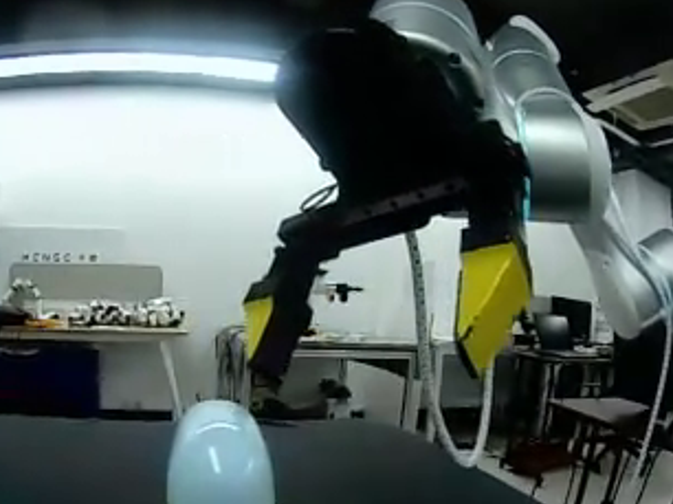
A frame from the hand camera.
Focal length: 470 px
Point (150,20) vs the case at (223,500), which is nearer the lens?
case at (223,500)
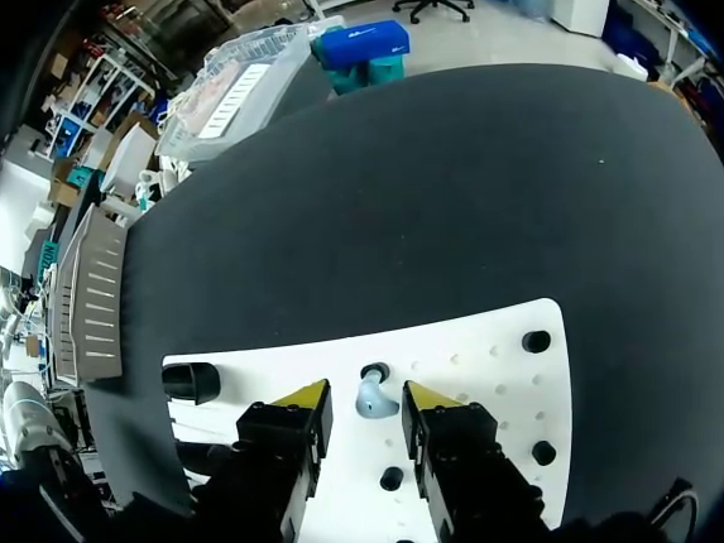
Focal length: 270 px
Point (284,437) vs the white board at (488,346), which is nearer the lens?
point (284,437)
